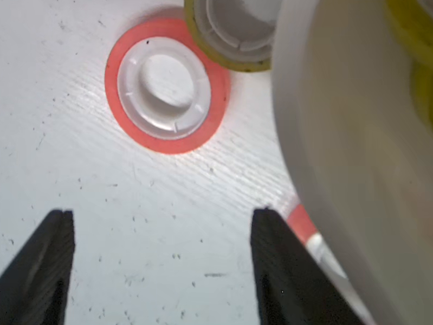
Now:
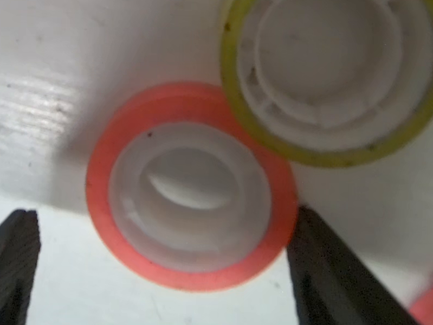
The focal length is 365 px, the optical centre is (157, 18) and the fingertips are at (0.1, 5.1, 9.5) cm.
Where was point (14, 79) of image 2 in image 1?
out of view
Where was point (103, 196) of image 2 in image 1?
[114, 77]
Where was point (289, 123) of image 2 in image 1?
[221, 43]
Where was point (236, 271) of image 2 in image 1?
[183, 142]
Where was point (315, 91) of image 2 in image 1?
[242, 33]
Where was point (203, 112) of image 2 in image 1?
[178, 33]
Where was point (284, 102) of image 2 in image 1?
[222, 33]
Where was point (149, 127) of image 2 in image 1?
[147, 38]
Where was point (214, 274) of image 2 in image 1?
[170, 142]
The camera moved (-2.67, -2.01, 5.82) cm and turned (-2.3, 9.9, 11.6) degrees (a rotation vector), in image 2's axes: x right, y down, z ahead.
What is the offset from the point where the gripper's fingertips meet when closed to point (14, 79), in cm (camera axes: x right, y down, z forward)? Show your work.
Match in image 1: out of view, so can't triangulate
Depth ≈ 9.7 cm
Right of the camera = (x − centre x) × depth / focal length = (14 − 157) × 9.7 / 365 = -3.8 cm
Down from the camera = (y − centre y) × depth / focal length = (79 − 18) × 9.7 / 365 = 1.6 cm
From the fingertips = (right, down, depth) − fingertips = (-3.8, 1.6, 9.7) − (0.1, 5.1, 9.5) = (-3.9, -3.5, 0.2) cm
Between the fingers? no
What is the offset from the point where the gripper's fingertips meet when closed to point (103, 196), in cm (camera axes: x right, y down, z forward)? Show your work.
Match in image 1: (114, 77)
Lens distortion: small
Without the rotation = (114, 77) rotated by (2.3, -9.9, -11.6) degrees = (61, 78)
Disparity in y = 78 − 196 = -118 px
Pixels from centre = 78 − 18 = 60 px
Depth = (focal length × move down − pixels from centre × move ahead) / disparity = (365 × (-2.01) − 60 × 5.82) / (-118) = (-733.65 − 349.2) / (-118) = -1082.85 / (-118) = 9.2 cm
Right of the camera ≈ -1.4 cm
Down from the camera ≈ 4.2 cm
From the fingertips = (right, down, depth) − fingertips = (-1.4, 4.2, 9.2) − (0.1, 5.1, 9.5) = (-1.5, -0.9, -0.3) cm
Between the fingers? yes
